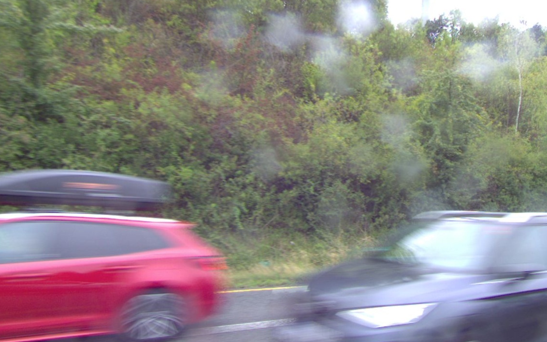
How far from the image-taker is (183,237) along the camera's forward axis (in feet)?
18.8

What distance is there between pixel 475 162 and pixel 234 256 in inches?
629

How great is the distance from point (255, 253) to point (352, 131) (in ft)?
39.4

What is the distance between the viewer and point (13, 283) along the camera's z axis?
184 inches

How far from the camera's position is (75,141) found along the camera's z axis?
39.3 feet

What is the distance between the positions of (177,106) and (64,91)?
3.52 m

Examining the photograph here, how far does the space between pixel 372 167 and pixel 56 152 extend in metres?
9.22

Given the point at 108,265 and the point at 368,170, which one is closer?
the point at 108,265

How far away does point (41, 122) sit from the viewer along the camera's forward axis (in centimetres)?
1141

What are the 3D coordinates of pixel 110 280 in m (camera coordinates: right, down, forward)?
(-1.74, 1.12, 5.04)

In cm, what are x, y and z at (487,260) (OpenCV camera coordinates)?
(222, 89, 481)

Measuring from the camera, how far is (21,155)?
436 inches

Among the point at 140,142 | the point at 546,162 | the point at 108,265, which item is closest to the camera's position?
the point at 108,265

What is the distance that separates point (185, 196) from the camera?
5.95 m

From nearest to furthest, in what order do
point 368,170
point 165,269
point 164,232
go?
point 165,269 → point 164,232 → point 368,170

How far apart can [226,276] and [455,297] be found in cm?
262

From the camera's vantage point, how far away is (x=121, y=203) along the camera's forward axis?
12007mm

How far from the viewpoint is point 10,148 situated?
10.7 metres

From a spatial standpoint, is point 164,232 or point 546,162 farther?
point 546,162

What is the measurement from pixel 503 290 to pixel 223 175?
34.9ft

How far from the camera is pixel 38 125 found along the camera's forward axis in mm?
11249

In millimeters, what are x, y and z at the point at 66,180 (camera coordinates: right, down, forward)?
(-4860, 225, 11315)
